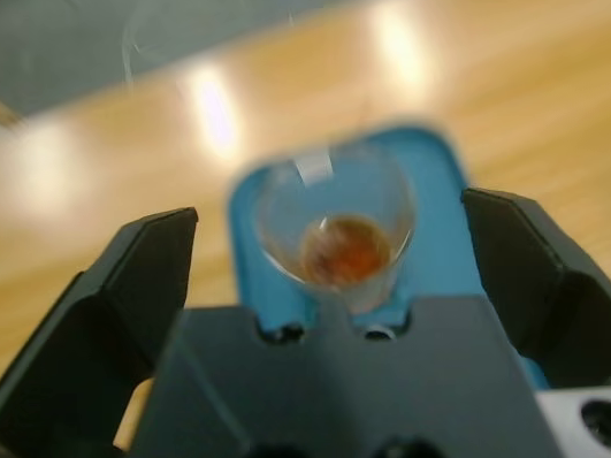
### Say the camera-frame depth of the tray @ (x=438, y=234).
About 8.9 in

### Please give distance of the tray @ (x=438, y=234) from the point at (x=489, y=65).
About 6.0 in

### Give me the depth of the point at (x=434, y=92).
About 10.5 in

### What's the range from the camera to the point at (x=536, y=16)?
About 10.7 in

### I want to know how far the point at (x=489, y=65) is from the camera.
About 10.4 in

